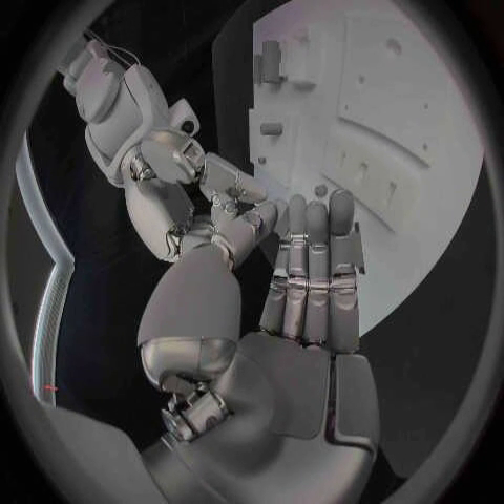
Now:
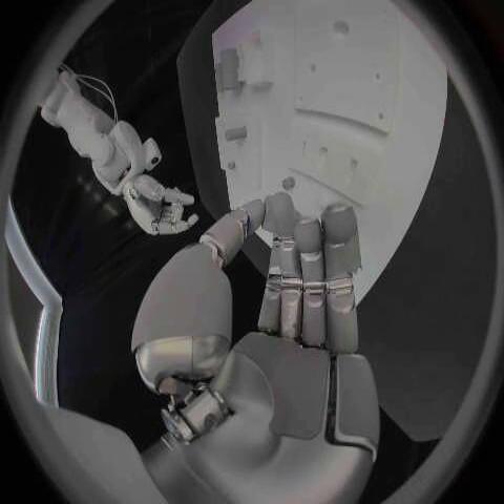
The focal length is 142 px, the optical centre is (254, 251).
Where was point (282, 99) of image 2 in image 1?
[325, 103]
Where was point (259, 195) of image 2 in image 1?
[286, 196]
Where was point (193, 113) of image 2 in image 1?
[226, 101]
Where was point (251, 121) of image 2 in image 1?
[288, 119]
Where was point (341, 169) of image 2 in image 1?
[379, 190]
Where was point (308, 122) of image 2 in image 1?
[349, 133]
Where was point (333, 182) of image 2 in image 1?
[368, 201]
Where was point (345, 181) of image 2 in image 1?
[381, 203]
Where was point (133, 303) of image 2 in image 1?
[145, 277]
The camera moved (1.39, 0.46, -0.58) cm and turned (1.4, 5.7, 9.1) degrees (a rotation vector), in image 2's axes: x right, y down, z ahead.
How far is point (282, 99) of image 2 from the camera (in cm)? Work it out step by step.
Same point in image 1: (325, 103)
Lens distortion: too large to triangulate
Depth ≈ 14.5 cm
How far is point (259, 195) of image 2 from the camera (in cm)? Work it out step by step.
Same point in image 1: (286, 196)
Lens distortion: too large to triangulate
Depth ≈ 28.1 cm
